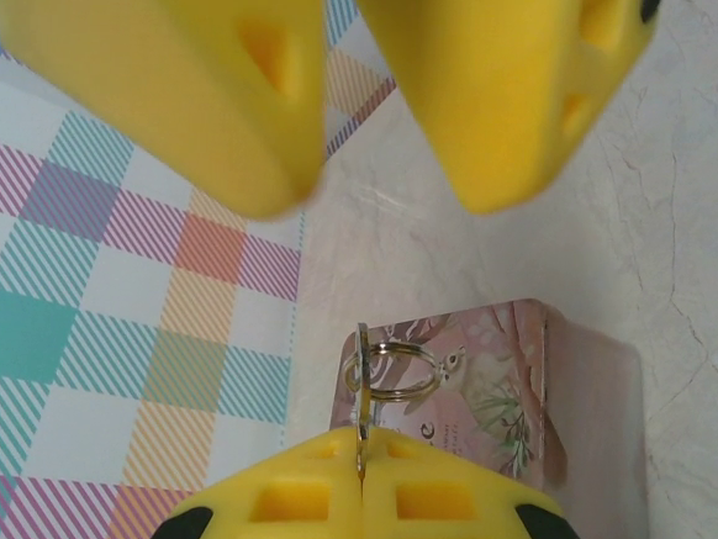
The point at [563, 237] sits 0.330 meters from the camera.
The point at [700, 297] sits 0.246 meters from the camera.
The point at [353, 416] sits 0.322 meters from the camera.
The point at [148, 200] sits 0.647 meters from the camera.
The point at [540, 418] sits 0.205 meters from the camera.
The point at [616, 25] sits 0.069 meters from the camera.
